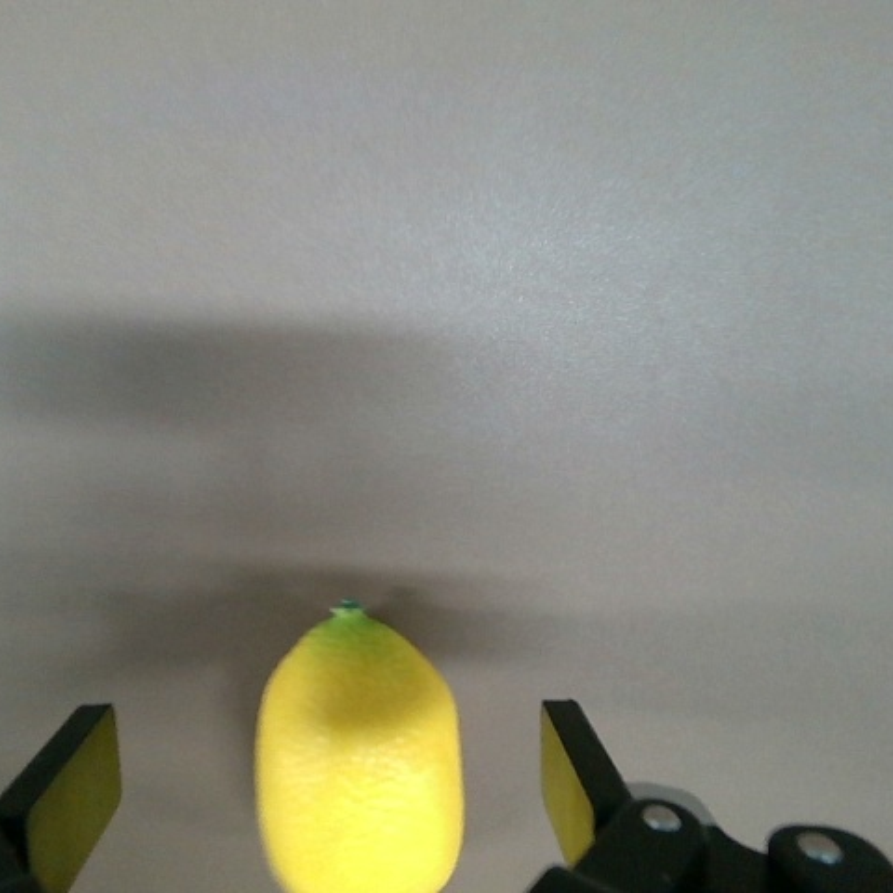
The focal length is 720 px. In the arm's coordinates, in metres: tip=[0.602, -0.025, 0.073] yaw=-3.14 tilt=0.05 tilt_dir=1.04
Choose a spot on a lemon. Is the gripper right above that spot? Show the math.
Lemon: pixel (358, 752)
Spot straight below the gripper: (344, 628)
Error right in the image: about 0.005 m
Error up in the image: about -0.021 m
Image right, in the arm's axes = (cos(yaw), sin(yaw)) = (cos(-3.14), sin(-3.14)) = (-1.000, -0.002)
Image up, in the arm's axes = (-sin(yaw), cos(yaw)) = (0.002, -1.000)
Move = error right * image right + error up * image up = 0.005 * (-1.000, -0.002) + (-0.021) * (0.002, -1.000) = (-0.005, 0.021) m
New position = tip + move = (0.602, -0.025) + (-0.005, 0.021) = (0.597, -0.004) m
Distance to move = sqrt((-0.005)^2 + 0.021^2) = 0.022 m
Lined up (within 0.02 m)? 0.022 >= 0.02, so no
